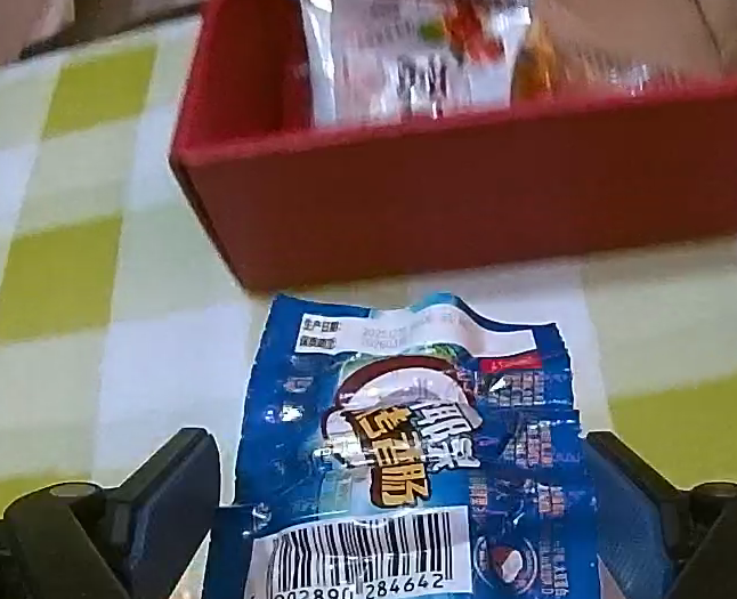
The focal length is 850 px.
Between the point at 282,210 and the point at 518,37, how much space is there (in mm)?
97

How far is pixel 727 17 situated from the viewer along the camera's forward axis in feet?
0.966

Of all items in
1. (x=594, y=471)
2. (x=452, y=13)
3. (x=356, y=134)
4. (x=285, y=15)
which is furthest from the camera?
(x=285, y=15)

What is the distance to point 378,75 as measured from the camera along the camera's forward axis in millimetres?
272

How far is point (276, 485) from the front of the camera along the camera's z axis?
149 mm

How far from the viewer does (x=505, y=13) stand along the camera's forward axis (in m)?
0.274

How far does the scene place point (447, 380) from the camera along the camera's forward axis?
0.156m

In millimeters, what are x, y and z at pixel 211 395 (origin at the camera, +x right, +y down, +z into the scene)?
(-52, 32, 279)

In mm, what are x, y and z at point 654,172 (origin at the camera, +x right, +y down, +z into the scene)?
(85, -37, 244)

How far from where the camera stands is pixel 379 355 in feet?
0.531

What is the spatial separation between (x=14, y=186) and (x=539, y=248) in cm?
23.6

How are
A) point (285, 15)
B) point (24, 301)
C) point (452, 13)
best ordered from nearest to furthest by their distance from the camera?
point (452, 13) → point (24, 301) → point (285, 15)

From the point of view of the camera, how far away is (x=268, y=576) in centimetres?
13.9

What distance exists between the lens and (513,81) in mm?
268

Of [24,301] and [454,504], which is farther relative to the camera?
[24,301]

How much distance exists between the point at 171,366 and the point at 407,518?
0.550 ft

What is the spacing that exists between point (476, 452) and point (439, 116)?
114mm

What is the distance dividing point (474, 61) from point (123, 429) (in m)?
0.170

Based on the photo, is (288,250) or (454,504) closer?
(454,504)

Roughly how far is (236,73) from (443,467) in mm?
194

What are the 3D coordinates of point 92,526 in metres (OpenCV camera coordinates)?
(-0.036, 0.030, 0.104)

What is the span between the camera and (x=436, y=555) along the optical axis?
134mm

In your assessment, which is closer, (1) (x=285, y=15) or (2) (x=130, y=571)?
(2) (x=130, y=571)
